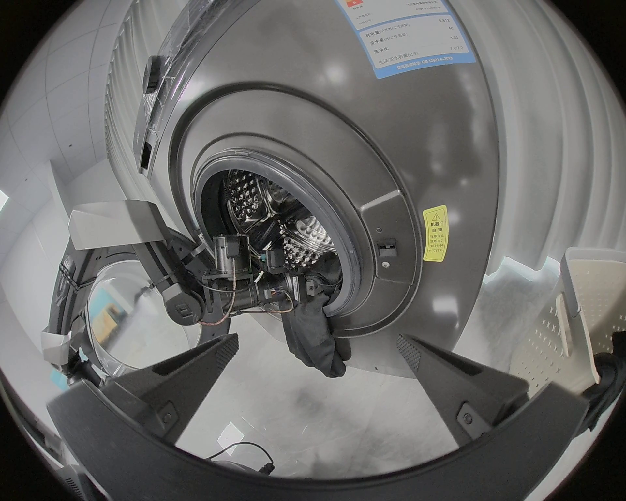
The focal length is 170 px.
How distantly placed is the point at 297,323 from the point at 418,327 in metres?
0.211

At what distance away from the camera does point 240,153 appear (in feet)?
0.513

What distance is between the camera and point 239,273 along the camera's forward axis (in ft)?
0.753

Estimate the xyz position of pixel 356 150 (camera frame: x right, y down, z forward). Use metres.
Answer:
(0.032, -0.075, 0.115)

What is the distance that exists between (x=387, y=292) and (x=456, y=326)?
0.375 ft

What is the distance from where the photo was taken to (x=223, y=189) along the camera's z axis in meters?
0.294

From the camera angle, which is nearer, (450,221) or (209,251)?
(450,221)

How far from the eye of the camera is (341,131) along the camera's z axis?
109mm

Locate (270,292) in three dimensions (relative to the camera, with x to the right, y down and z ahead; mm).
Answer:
(-69, 68, 264)

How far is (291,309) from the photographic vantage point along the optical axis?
0.305 meters

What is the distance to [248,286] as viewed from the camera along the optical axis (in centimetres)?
24.4

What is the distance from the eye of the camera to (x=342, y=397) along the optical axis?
40.2cm

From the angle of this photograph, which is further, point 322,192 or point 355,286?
point 355,286

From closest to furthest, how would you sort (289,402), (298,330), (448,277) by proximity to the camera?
(448,277), (298,330), (289,402)

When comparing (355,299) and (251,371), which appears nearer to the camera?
(355,299)

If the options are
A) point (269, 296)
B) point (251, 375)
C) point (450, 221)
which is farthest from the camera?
point (251, 375)

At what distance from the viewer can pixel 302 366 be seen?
1.763 feet

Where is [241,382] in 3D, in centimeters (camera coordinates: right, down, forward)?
(-29.7, 54.0, 54.9)

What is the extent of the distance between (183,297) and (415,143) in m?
0.299

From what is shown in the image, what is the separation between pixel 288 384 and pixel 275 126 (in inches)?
27.07

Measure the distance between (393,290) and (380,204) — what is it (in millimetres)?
110

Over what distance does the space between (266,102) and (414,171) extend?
133mm

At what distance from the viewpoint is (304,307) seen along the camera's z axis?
0.973 ft
